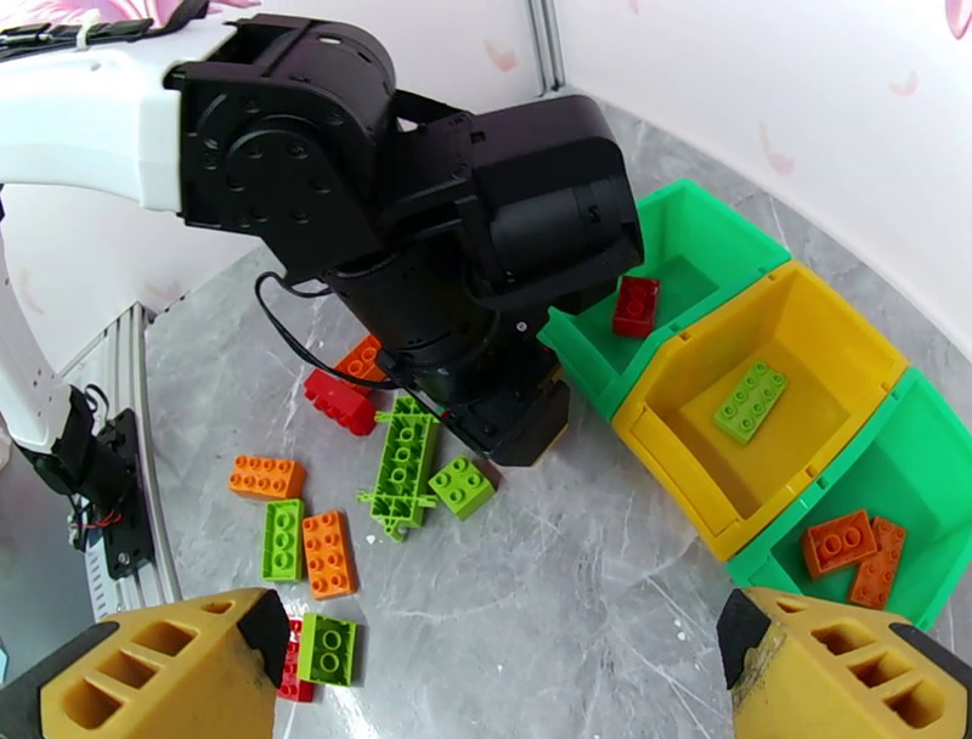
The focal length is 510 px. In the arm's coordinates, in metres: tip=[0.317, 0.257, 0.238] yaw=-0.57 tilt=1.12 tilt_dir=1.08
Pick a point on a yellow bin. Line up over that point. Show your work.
Yellow bin: pixel (838, 353)
Where the gripper would land: (560, 671)
Gap right in the picture ≈ 0.223 m
Gap up in the picture ≈ 0.181 m
Picture right, in the arm's axes = (cos(yaw), sin(yaw)) = (cos(-0.57), sin(-0.57)) = (0.842, -0.540)
Picture up, in the arm's axes = (-sin(yaw), cos(yaw)) = (0.540, 0.842)
Move = gap right × picture right + gap up × picture up = 0.223 × (0.842, -0.540) + 0.181 × (0.540, 0.842) = (0.286, 0.032) m
New position = tip + move = (0.317, 0.257) + (0.286, 0.032) = (0.603, 0.289) m
Length of the move = √(0.286² + 0.032²) = 0.288 m
Lined up to begin with (within 0.02 m)? 0.288 ≥ 0.02, so no
